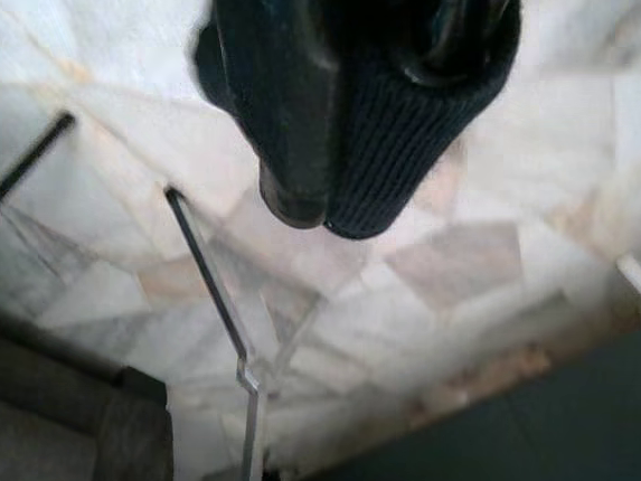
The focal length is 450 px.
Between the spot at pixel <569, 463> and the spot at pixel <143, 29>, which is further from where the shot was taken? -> The spot at pixel <569, 463>.
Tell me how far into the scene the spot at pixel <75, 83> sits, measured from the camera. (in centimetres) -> Approx. 68 centimeters.
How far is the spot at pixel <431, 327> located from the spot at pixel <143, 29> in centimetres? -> Approx. 89 centimeters.
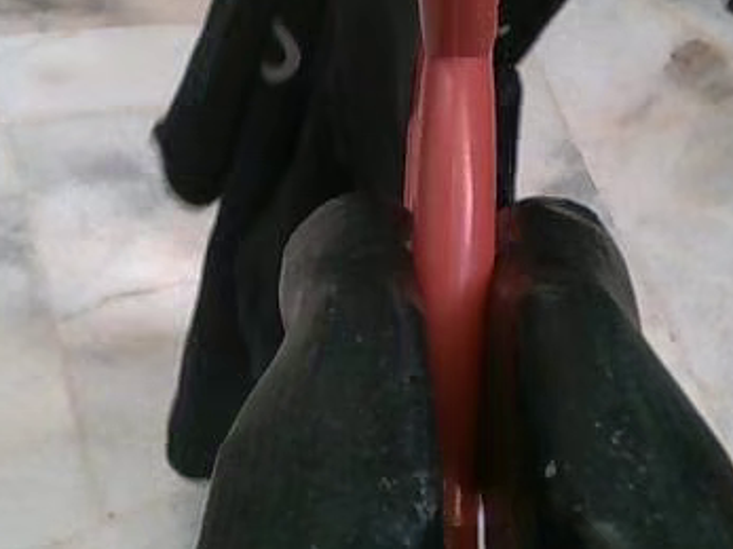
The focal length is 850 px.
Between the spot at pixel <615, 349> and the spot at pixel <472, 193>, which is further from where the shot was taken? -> The spot at pixel <472, 193>.
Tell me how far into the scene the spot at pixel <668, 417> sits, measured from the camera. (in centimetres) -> Approx. 6 centimeters.
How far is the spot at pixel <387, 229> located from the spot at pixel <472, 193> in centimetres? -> Approx. 1 centimeter.
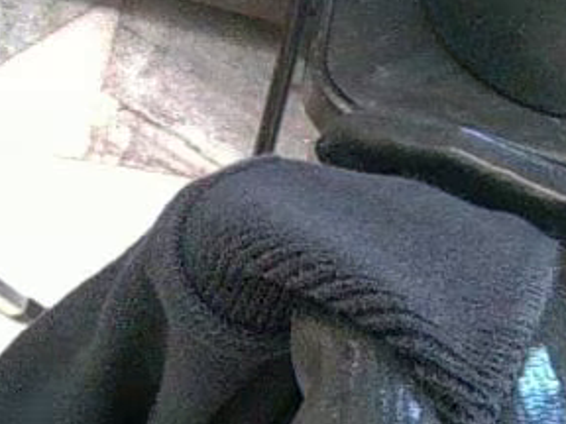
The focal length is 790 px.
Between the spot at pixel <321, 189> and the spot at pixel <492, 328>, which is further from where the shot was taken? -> The spot at pixel <321, 189>.
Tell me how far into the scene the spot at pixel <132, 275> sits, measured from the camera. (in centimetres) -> Approx. 12 centimeters.
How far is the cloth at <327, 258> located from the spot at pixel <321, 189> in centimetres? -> Approx. 2 centimeters.
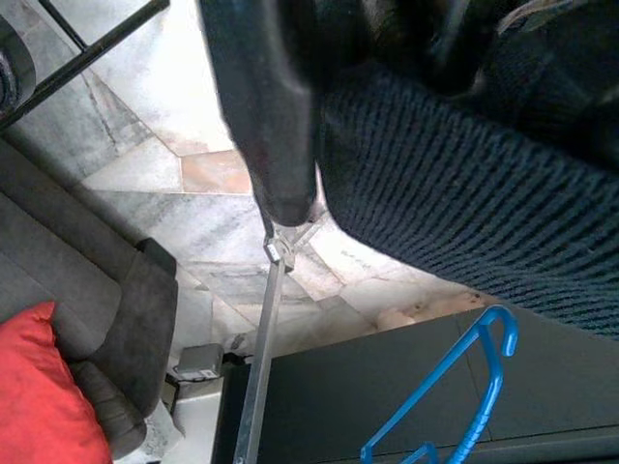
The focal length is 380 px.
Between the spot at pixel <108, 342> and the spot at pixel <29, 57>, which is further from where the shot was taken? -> The spot at pixel <108, 342>.
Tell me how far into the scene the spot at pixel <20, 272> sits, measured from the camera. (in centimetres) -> Approx. 72 centimeters.
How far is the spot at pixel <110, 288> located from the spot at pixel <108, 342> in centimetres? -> Approx. 12 centimeters.
